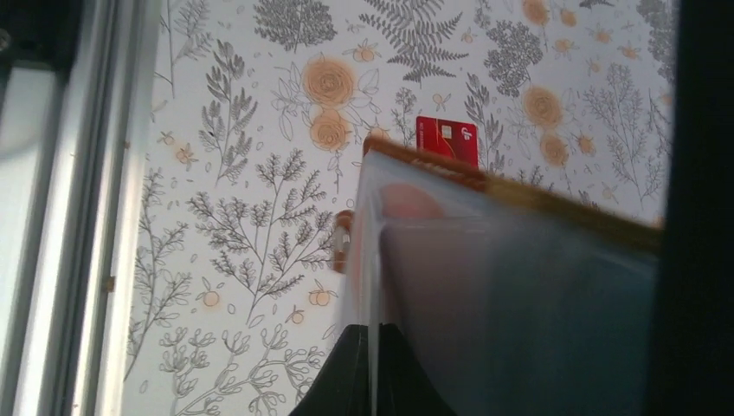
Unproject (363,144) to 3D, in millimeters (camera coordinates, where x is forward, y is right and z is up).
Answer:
(281, -3, 51)

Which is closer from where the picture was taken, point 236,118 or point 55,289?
point 55,289

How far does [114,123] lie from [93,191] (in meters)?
0.047

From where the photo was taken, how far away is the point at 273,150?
262 millimetres

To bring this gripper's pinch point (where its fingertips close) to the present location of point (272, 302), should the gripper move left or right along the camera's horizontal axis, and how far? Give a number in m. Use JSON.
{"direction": "left", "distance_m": 0.064}

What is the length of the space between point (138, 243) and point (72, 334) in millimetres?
59

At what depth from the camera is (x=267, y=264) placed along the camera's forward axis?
0.244 meters

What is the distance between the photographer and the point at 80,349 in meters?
0.208

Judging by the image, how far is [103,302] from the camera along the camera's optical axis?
216mm

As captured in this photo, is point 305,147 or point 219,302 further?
point 305,147

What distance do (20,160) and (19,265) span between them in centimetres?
6.2

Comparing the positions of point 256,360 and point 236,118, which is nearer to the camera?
point 256,360

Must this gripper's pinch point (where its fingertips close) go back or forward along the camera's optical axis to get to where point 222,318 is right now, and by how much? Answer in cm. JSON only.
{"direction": "forward", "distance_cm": 13.4}

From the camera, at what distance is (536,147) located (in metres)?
0.325

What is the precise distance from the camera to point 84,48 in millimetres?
243

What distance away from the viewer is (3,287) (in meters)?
0.203

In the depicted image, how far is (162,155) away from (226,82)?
68 millimetres

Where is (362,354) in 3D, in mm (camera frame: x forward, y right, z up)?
(76, -1, -29)

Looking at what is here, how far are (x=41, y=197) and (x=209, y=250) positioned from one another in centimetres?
9.9

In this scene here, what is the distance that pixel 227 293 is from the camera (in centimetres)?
23.4

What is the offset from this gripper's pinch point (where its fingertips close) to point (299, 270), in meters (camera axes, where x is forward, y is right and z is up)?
(0.153, -0.048, -0.006)

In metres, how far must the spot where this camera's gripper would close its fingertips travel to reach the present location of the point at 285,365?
0.161

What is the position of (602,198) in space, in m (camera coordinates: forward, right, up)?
(0.332, 0.210, 0.012)

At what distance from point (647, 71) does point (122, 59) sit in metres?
0.484

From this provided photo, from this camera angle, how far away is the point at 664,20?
0.415 m
